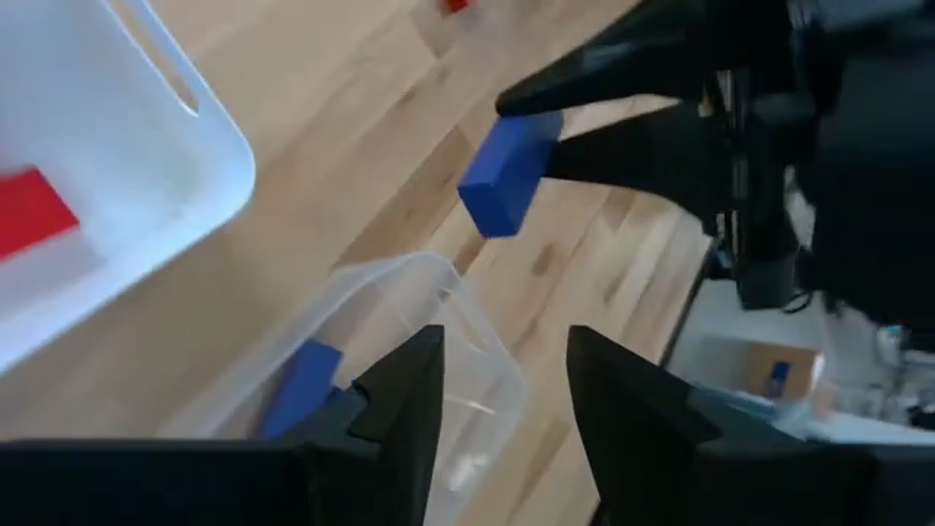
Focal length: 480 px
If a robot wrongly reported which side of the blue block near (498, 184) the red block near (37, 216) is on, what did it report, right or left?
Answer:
Right.
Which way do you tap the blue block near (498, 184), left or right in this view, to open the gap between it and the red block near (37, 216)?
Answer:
Right.
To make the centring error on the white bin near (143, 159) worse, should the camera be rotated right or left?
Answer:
Right.
